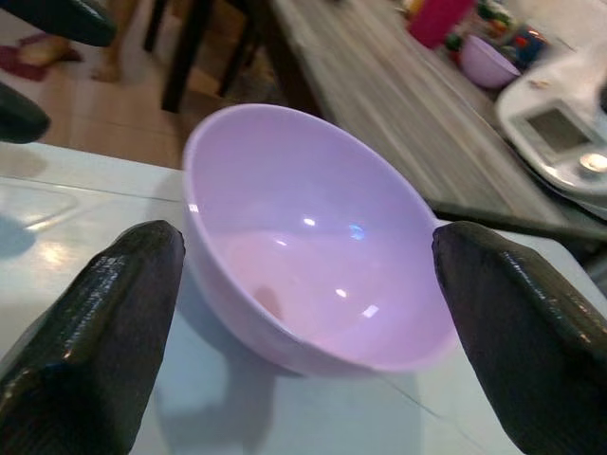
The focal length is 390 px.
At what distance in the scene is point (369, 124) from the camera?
1.226 ft

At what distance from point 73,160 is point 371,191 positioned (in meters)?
0.16

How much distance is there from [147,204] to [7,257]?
2.46 inches

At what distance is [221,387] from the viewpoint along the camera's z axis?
6.09 inches

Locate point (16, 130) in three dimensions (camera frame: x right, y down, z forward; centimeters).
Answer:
(-10.8, -3.4, 14.4)

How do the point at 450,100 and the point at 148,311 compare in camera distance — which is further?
the point at 450,100

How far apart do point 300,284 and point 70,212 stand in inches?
4.58

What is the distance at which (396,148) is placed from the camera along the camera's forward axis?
1.209 ft

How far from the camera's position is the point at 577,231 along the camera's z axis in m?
0.48

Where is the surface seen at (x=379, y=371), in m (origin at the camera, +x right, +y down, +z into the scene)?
(0.026, 0.050, 0.127)

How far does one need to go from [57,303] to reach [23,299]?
103 millimetres

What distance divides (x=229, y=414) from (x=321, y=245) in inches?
4.27

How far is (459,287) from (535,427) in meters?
0.03

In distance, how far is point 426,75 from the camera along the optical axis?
0.57 meters

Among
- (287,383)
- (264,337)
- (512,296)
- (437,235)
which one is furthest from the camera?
(287,383)

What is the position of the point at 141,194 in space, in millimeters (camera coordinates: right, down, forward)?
(-82, -13, 195)

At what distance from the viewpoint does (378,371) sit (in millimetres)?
127

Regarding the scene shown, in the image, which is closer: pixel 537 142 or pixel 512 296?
pixel 512 296

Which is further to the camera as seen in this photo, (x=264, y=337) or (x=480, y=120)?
(x=480, y=120)

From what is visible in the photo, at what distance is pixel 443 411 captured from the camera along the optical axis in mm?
200

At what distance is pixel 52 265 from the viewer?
0.501ft

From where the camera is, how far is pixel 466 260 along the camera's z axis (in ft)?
0.28

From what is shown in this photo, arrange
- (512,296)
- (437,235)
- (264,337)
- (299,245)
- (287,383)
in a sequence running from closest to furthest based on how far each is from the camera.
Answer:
(512,296)
(437,235)
(264,337)
(287,383)
(299,245)
